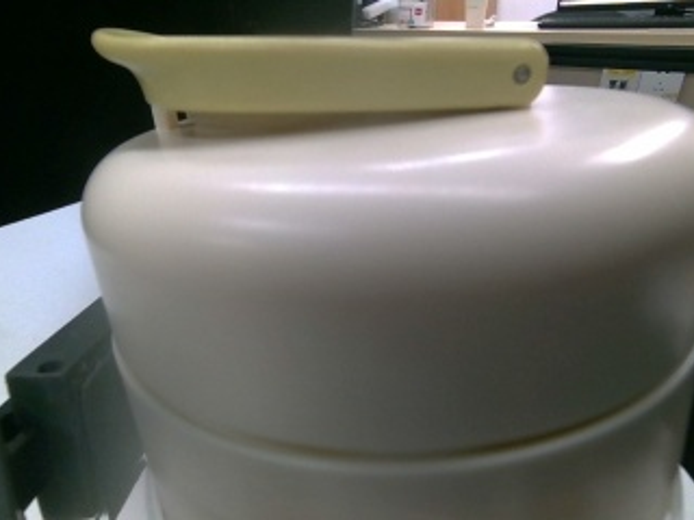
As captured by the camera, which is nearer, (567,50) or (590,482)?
(590,482)

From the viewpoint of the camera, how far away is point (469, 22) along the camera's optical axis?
1.399 metres

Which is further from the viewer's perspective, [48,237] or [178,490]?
[48,237]

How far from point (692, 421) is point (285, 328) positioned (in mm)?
70

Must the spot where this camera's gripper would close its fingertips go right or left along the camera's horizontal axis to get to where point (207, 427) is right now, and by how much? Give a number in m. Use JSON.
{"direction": "left", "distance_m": 0.024}

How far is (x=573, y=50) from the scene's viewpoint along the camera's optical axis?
116.5 centimetres

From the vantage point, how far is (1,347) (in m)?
0.253

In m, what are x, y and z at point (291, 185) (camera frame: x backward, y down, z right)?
(-0.044, -0.007, -0.005)

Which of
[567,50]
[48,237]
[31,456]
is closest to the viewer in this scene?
[31,456]

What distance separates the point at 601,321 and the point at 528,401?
0.035ft

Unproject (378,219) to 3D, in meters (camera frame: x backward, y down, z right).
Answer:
(-0.042, -0.004, 0.003)

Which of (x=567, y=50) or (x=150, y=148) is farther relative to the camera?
(x=567, y=50)

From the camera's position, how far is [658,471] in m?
0.063

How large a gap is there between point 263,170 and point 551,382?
0.036m

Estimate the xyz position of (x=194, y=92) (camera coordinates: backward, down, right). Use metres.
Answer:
(-0.053, -0.019, -0.017)

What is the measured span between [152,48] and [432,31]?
149.3cm

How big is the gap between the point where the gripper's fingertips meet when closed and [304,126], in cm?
6.2

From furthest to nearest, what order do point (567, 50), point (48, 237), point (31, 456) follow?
point (567, 50) → point (48, 237) → point (31, 456)

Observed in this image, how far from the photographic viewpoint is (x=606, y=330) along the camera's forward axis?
4.7 centimetres

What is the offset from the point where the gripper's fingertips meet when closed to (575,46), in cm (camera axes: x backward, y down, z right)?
(-104.3, -53.3, 55.5)

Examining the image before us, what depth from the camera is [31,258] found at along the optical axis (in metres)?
0.343

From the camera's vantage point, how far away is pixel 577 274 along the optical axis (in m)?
0.043

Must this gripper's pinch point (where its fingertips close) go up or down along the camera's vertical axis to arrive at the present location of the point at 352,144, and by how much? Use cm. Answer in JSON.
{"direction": "up", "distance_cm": 1.9}

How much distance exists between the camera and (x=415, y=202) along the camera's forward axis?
1.67 inches

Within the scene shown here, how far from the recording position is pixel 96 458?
6.8 cm
